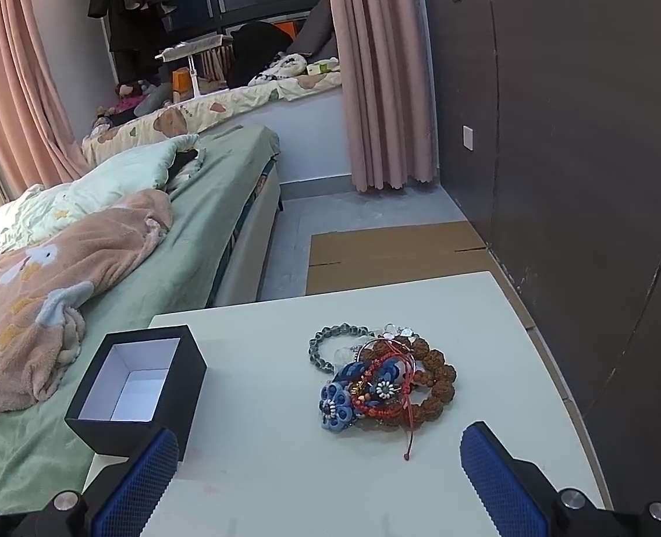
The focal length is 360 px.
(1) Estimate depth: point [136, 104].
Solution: About 2078 millimeters.
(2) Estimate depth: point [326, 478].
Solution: About 238 millimeters.
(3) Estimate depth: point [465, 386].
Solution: About 289 millimeters.
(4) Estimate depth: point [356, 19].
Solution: About 1295 millimeters.
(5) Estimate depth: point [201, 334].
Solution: About 400 millimeters.
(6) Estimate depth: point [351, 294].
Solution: About 425 millimeters.
